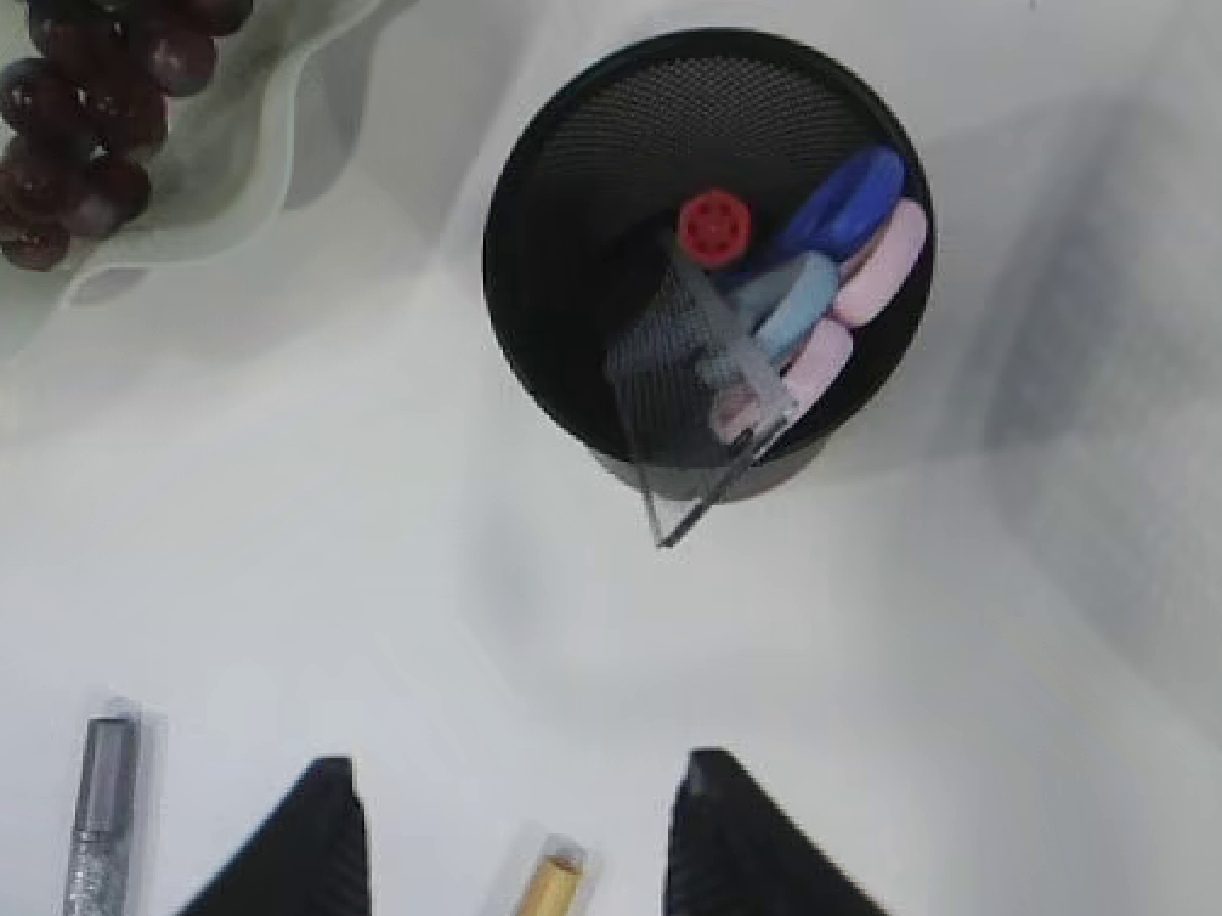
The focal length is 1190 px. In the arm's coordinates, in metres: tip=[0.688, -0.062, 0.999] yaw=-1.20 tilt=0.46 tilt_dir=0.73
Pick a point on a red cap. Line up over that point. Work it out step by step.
Red cap: at (715, 219)
Spot straight below the gripper: (626, 628)
Gap right in the picture ≈ 0.022 m
Gap up in the picture ≈ 0.077 m
Picture right, in the arm's axes = (cos(yaw), sin(yaw)) = (cos(-1.20), sin(-1.20)) = (0.362, -0.932)
Picture up, in the arm's axes = (-sin(yaw), cos(yaw)) = (0.932, 0.362)
Move = gap right × picture right + gap up × picture up = 0.022 × (0.362, -0.932) + 0.077 × (0.932, 0.362) = (0.080, 0.007) m
Goal = tip + move = (0.688, -0.062) + (0.080, 0.007) = (0.768, -0.055) m
Distance to move = √(0.080² + 0.007²) = 0.080 m
Lined up before moving (within 0.02 m)? 0.080 ≥ 0.02, so no
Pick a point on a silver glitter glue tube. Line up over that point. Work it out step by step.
Silver glitter glue tube: at (105, 807)
Spot straight below the gripper: (626, 628)
Gap right in the picture ≈ -0.145 m
Gap up in the picture ≈ -0.049 m
Picture right, in the arm's axes = (cos(yaw), sin(yaw)) = (cos(-1.20), sin(-1.20)) = (0.362, -0.932)
Picture up, in the arm's axes = (-sin(yaw), cos(yaw)) = (0.932, 0.362)
Move = gap right × picture right + gap up × picture up = -0.145 × (0.362, -0.932) + (-0.049) × (0.932, 0.362) = (-0.098, 0.117) m
Goal = tip + move = (0.688, -0.062) + (-0.098, 0.117) = (0.590, 0.055) m
Distance to move = √((-0.098)² + 0.117²) = 0.153 m
Lined up before moving (within 0.02 m)? 0.153 ≥ 0.02, so no
